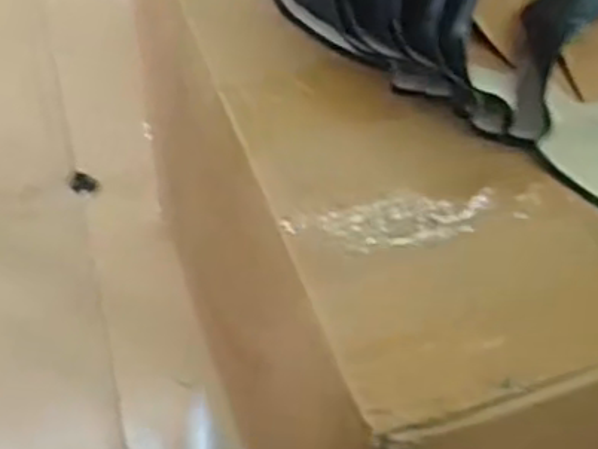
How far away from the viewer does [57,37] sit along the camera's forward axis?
154.0 centimetres

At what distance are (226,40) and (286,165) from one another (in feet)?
0.42

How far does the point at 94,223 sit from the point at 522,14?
807mm

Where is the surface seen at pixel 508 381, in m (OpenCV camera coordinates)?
(0.134, 0.101, 0.571)

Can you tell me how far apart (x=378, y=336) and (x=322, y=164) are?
0.14m

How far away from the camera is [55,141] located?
1438 millimetres

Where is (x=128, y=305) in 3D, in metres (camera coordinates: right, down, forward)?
(-0.245, 0.118, 1.301)

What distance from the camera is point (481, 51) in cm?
70.5

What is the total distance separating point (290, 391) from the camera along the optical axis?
0.71 meters

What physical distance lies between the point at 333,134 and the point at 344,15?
0.09 meters

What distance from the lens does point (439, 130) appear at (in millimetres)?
688

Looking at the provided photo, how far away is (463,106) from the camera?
2.250ft

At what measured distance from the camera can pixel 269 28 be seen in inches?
28.82

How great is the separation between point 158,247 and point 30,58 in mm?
452

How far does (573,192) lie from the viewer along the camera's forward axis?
67.0 cm

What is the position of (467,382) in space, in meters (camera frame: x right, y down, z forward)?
(0.108, 0.102, 0.573)

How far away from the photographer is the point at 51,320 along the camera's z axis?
1.25 metres
